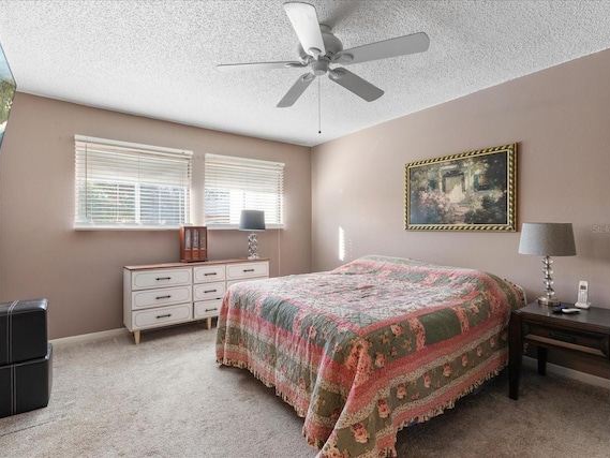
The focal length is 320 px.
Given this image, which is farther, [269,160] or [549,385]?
[269,160]

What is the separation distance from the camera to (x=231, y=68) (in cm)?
204

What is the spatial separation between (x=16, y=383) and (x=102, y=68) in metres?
2.45

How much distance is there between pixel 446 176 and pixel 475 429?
2.37 m

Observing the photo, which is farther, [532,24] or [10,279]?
[10,279]

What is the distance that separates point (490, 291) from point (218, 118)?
3367 mm

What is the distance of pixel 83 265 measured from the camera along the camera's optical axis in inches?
132

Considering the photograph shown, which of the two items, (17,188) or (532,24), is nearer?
(532,24)

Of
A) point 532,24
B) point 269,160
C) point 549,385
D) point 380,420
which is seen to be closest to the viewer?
point 380,420

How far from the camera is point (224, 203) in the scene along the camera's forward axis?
14.4 ft

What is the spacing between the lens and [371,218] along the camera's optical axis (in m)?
4.29

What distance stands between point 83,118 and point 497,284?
439cm

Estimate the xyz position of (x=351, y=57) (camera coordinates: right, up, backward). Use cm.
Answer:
(28, 104, -195)

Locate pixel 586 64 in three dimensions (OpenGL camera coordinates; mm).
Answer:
(2200, 1283, -2594)

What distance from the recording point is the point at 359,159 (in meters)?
4.45

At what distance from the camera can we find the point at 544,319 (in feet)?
7.35

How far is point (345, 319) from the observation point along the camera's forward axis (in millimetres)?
1842

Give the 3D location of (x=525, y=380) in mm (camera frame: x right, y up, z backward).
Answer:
(1776, -1221, -2651)

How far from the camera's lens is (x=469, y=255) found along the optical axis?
10.9ft

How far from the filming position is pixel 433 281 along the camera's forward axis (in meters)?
2.93

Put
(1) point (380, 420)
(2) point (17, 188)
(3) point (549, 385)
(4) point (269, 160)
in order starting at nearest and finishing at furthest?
(1) point (380, 420)
(3) point (549, 385)
(2) point (17, 188)
(4) point (269, 160)

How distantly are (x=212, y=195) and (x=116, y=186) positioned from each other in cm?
116

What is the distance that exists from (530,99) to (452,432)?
2.77 metres
